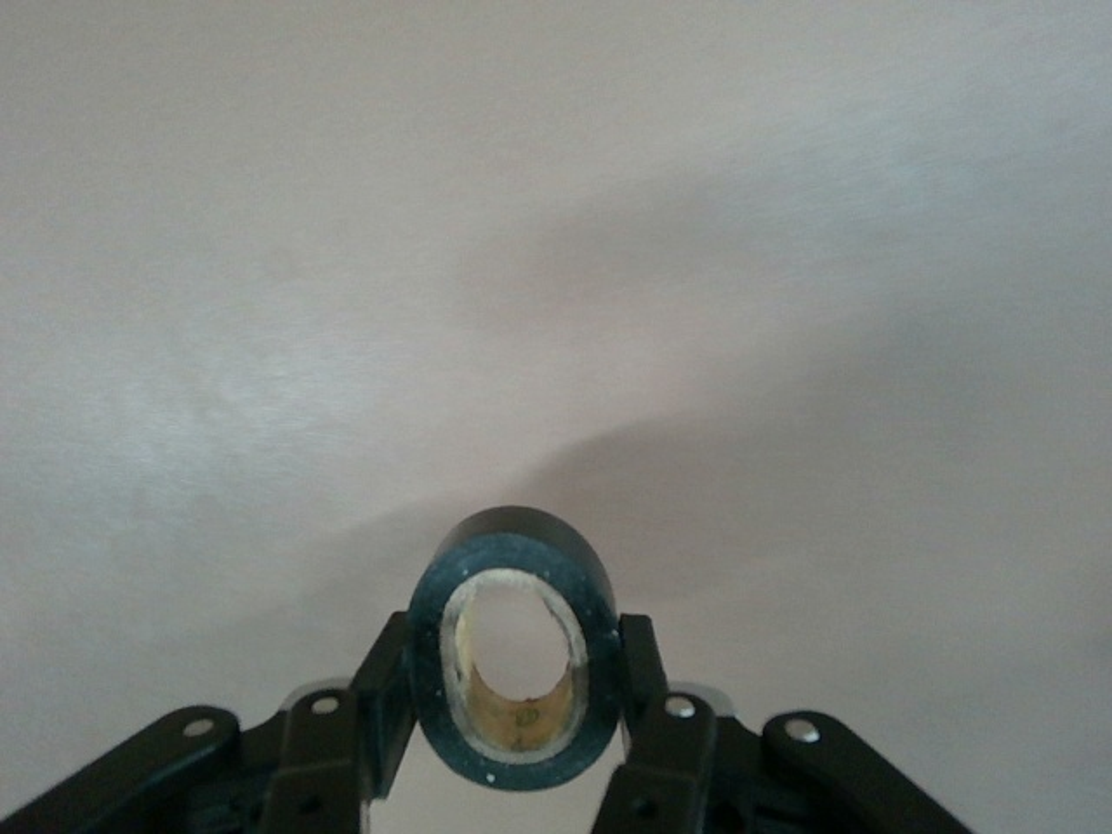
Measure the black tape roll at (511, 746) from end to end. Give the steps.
True size ≈ 5.8 cm
Opposite edges: (510, 507), (519, 789)
Size in the image = √((519 − 510)² + (789 − 507)²) = 282 px
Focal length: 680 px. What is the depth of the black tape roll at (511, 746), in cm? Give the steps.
Depth = focal length × true size ÷ size in the image = 680 × 5.8 ÷ 282 = 14.0 cm
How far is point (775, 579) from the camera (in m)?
0.22
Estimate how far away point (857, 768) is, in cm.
9.8
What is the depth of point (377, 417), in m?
0.20
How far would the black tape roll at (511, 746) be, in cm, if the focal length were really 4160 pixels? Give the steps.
Depth = focal length × true size ÷ size in the image = 4160 × 5.8 ÷ 282 = 85.6 cm
